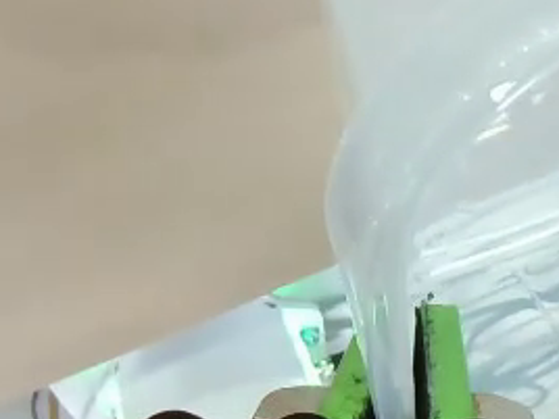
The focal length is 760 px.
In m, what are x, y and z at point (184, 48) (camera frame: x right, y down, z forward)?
(-0.041, -0.068, 0.316)

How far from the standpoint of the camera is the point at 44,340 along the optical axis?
349mm

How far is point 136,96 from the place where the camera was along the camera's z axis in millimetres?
317

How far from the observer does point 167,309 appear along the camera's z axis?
37.1cm

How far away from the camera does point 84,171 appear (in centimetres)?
32.3

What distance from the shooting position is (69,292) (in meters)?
0.34

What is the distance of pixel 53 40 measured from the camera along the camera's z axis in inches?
11.51

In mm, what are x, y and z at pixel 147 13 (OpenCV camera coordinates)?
(-56, -80, 303)

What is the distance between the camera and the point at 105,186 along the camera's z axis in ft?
1.08

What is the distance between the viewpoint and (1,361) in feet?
1.13

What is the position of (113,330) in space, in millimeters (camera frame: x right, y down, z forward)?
(-82, 59, 363)

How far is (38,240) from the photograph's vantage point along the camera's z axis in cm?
32.7
